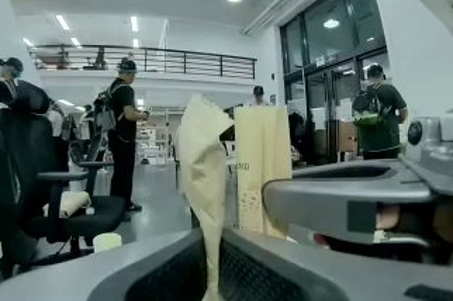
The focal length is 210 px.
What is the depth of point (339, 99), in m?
4.558
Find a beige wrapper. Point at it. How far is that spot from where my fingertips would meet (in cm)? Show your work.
Where the fingertips would meet: pixel (222, 224), depth ≈ 11.0 cm
Beige wrapper: pixel (262, 128), depth ≈ 15.2 cm
Forward = object depth - fingertip depth = 15.2 - 11.0 = 4.2 cm
Right of the fingertips ≈ 3.2 cm
Down from the fingertips ≈ -5.2 cm
Distance = √(forward² + right² + down²) = √(4.2² + 3.2² + (-5.2)²) = 7.4 cm
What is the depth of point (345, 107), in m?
4.402
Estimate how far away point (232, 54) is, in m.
7.083
